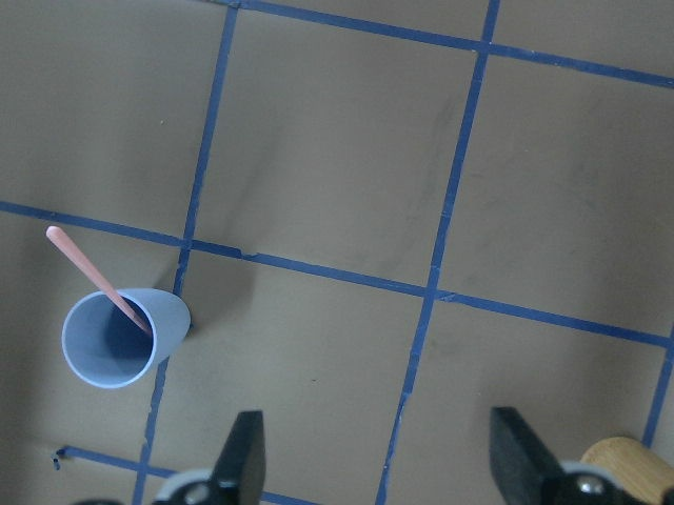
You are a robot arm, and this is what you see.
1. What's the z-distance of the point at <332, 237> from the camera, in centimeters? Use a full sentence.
From the lens, the point at <332, 237> is about 48.1 cm away.
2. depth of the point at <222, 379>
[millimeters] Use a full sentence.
The point at <222, 379> sits 496 mm from the camera.
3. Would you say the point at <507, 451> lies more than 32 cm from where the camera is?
no
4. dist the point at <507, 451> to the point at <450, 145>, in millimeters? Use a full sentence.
Going straight from the point at <507, 451> to the point at <450, 145> covers 375 mm.
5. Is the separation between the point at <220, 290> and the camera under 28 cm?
no
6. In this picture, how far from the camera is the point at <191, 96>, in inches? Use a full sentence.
Measured from the camera, the point at <191, 96> is 18.8 in away.
